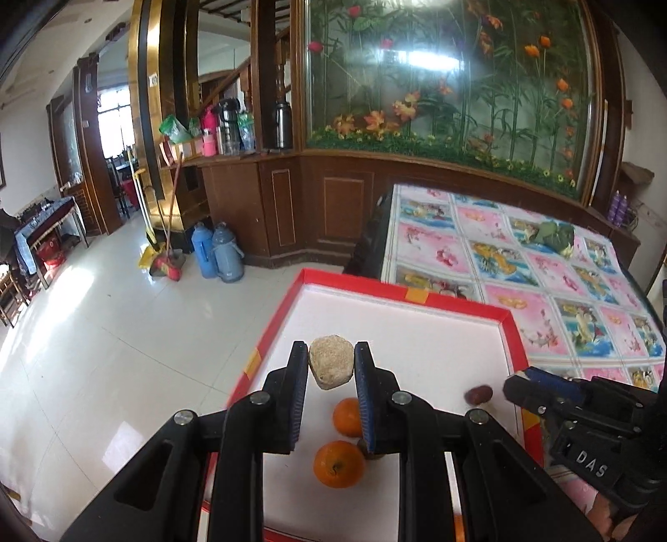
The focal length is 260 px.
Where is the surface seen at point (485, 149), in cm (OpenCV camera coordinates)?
(82.7, -71.1, 106.2)

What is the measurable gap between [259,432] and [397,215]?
1.604 ft

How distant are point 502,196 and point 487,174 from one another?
14.8 cm

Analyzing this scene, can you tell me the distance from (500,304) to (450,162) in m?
1.13

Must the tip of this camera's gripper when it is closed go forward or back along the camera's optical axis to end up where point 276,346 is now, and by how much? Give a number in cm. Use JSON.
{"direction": "forward", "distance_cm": 10.5}

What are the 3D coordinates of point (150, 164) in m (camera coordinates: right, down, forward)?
(-1.341, -0.878, 1.417)

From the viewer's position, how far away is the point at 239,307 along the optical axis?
137.7 cm

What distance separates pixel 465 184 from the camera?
1.12m

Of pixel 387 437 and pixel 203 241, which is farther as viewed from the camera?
pixel 203 241

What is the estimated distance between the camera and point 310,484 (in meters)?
0.14

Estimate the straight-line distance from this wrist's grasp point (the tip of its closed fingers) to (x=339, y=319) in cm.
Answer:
13.8

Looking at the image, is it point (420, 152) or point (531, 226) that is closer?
point (531, 226)

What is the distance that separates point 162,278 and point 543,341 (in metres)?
2.03

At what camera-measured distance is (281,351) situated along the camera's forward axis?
23.3cm

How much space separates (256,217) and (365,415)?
4.859 ft

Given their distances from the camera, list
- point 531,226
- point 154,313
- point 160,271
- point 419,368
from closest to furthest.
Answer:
point 419,368, point 531,226, point 154,313, point 160,271

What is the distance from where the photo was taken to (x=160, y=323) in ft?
4.11

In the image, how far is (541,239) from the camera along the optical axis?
443mm

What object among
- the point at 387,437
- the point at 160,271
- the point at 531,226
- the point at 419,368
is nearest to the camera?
the point at 387,437

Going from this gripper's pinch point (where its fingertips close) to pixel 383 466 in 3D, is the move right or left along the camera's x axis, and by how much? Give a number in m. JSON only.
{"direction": "right", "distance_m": 0.039}

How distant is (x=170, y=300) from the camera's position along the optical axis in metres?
1.41

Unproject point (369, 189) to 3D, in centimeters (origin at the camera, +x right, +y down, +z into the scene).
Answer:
(20.8, -49.4, 130.2)

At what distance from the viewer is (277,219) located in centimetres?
147.3

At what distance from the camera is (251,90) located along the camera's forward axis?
1098 millimetres

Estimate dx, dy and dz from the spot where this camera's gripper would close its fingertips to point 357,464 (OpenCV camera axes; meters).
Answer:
(0.017, 0.081, 0.002)

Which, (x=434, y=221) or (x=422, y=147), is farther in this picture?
(x=422, y=147)

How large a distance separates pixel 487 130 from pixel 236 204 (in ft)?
4.87
